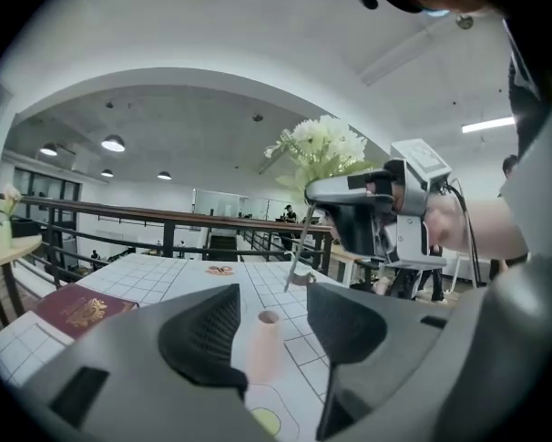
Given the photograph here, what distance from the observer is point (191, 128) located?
2713 mm

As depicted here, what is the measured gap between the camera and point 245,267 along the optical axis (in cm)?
67.3

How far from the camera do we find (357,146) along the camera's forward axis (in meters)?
0.200

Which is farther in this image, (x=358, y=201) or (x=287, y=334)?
(x=287, y=334)

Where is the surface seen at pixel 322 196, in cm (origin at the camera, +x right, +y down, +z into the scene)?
(5.8, -3.0, 16.4)

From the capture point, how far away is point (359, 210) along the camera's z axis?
169mm

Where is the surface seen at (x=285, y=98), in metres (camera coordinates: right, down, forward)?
(0.091, -1.136, 1.027)

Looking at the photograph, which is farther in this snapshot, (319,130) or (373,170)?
(319,130)

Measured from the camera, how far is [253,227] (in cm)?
91.4

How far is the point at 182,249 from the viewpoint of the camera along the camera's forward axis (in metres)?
0.788

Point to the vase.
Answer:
(265,348)

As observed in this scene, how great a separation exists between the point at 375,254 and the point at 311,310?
0.423 feet

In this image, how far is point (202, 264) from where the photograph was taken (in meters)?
0.617

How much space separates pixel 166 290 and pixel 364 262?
136.1 centimetres

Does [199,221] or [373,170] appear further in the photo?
[199,221]

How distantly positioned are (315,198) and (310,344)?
0.304 metres

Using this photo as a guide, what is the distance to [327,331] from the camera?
0.069 m

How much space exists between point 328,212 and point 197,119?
3.713m
